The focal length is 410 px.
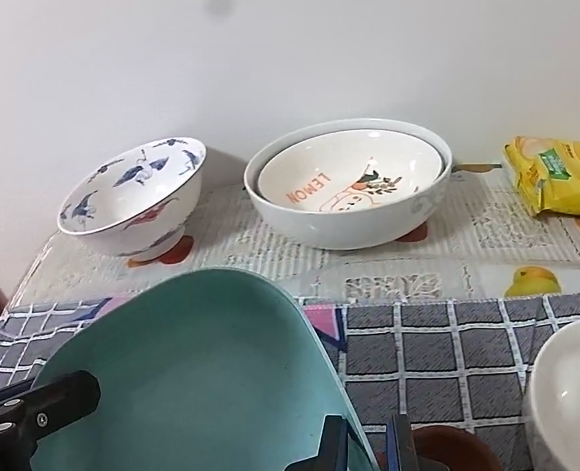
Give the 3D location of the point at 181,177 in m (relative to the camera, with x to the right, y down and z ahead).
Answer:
(-0.134, -0.074, 0.494)

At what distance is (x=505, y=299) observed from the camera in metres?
0.29

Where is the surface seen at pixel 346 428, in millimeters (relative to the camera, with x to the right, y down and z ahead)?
(14, 51, 100)

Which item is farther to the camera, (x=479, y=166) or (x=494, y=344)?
(x=479, y=166)

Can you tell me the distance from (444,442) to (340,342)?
0.12 metres

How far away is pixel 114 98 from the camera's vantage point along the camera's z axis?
1.587 feet

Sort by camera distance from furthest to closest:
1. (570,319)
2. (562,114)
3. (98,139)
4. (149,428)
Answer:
(98,139), (562,114), (570,319), (149,428)

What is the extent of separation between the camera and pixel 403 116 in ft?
1.53

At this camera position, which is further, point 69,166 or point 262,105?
point 69,166

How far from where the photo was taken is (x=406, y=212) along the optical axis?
322 millimetres

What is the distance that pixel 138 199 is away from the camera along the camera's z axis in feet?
1.66

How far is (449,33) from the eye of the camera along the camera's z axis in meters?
0.40

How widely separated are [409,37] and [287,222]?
256 mm

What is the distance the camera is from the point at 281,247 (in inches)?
16.06

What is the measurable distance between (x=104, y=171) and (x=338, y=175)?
11.44 inches

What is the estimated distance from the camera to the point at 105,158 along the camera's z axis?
0.53 m

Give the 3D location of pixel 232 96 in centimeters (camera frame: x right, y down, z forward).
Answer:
(-7.3, -16.8, 47.5)

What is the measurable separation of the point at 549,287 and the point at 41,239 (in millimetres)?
718

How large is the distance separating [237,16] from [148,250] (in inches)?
10.75

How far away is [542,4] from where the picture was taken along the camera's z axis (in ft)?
1.16

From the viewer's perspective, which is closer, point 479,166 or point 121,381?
point 121,381

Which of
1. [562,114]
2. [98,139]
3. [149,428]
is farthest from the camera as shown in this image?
[98,139]

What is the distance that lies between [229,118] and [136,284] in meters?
0.22
